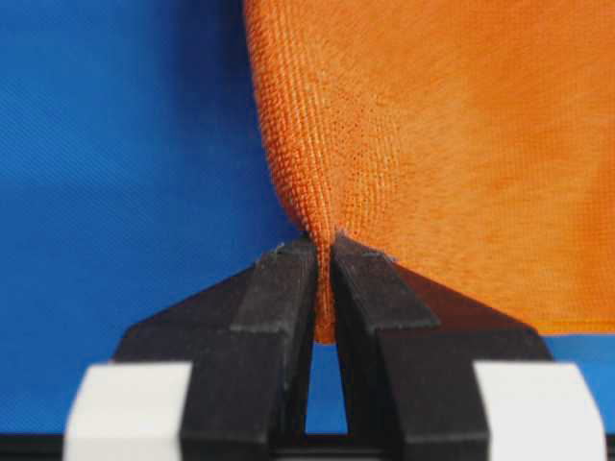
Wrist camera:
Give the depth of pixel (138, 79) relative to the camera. 0.210 m
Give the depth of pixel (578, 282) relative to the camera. 0.200 m
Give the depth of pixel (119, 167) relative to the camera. 0.212 m
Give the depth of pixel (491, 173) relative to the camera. 0.199 m
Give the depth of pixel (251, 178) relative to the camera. 0.213 m
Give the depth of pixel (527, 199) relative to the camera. 0.199 m
